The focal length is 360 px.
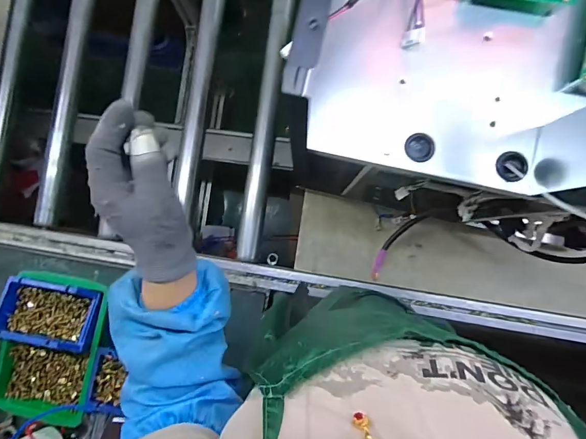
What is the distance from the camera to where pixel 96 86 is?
141.1 cm

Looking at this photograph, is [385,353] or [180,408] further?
[180,408]

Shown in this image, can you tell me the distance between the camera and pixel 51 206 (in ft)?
2.477

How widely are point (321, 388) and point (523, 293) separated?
1.884 ft

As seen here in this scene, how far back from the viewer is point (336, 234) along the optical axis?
0.694 m

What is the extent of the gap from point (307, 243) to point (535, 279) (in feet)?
1.318

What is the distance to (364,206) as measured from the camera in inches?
26.87

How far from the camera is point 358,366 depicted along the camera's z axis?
0.875 ft

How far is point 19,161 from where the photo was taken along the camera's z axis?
1.047 m

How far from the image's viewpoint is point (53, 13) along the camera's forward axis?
119.4cm

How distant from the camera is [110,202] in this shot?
0.869ft

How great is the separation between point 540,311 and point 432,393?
0.555 metres

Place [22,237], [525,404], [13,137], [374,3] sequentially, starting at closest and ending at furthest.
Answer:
[525,404], [374,3], [22,237], [13,137]

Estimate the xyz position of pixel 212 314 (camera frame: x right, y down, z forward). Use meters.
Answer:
(-0.074, 0.087, 0.324)

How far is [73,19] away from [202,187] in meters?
0.677

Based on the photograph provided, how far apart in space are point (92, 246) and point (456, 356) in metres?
0.696

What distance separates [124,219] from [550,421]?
0.309 m

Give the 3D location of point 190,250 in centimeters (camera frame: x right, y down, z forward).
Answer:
(-9.3, 2.8, 32.0)

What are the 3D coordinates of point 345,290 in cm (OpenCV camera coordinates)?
(7.9, 10.8, 56.0)

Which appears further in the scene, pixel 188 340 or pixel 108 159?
pixel 188 340

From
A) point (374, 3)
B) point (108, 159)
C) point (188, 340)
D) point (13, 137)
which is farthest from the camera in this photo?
point (13, 137)

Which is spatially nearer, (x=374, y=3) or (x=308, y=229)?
(x=374, y=3)

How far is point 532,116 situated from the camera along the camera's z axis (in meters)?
0.411
